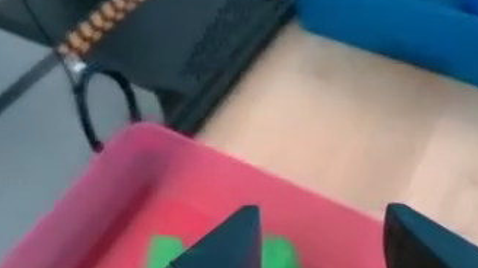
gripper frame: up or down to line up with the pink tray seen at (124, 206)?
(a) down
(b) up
a
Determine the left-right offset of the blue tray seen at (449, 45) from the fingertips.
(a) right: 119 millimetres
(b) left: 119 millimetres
a
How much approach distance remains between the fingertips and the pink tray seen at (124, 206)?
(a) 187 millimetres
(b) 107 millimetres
a
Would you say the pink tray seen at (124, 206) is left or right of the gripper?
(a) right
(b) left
b
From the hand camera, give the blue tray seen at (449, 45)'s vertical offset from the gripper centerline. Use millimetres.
Up: 9 millimetres.
